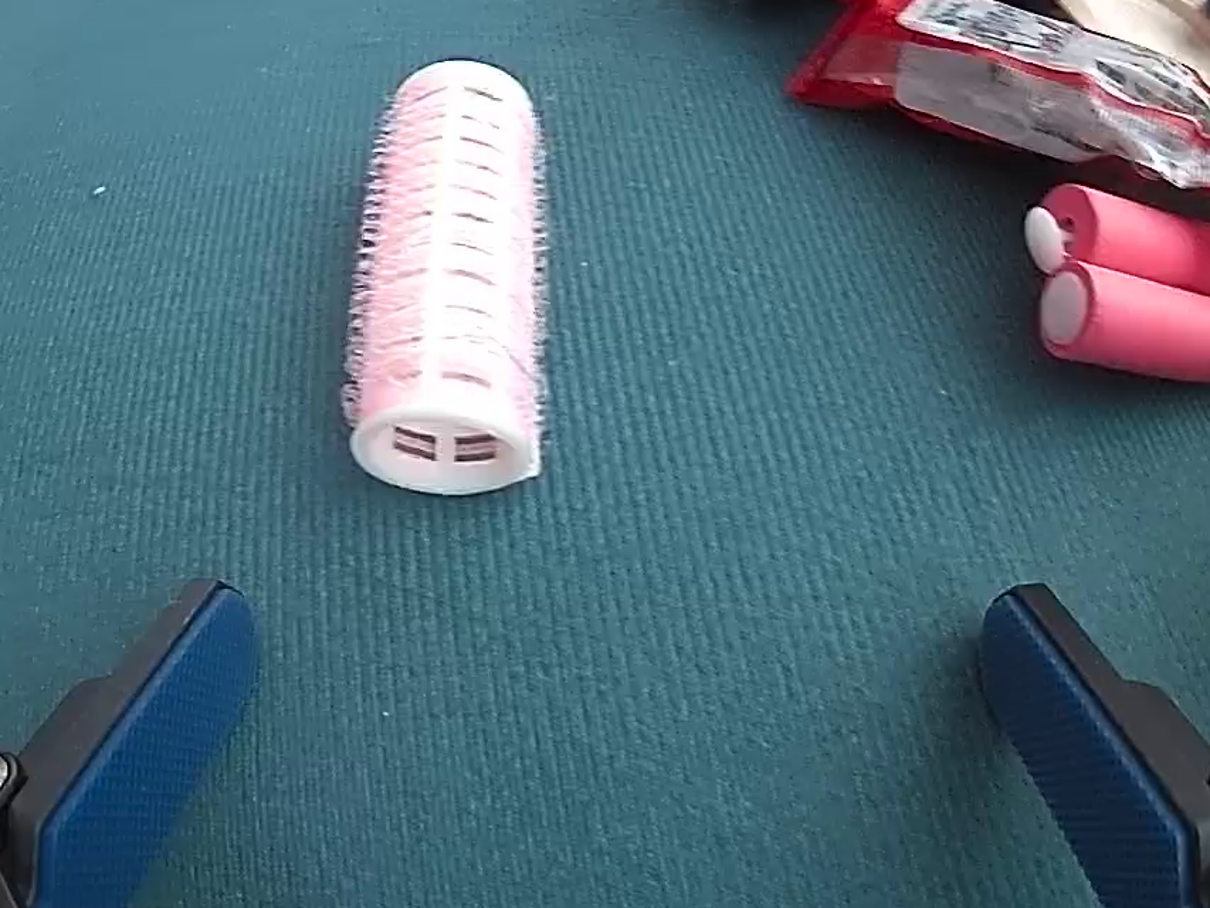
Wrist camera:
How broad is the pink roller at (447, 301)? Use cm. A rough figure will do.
3 centimetres
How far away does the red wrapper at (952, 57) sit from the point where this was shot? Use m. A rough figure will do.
0.15 metres
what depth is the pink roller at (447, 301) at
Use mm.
116 millimetres
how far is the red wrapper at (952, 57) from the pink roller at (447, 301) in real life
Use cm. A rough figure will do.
10 centimetres
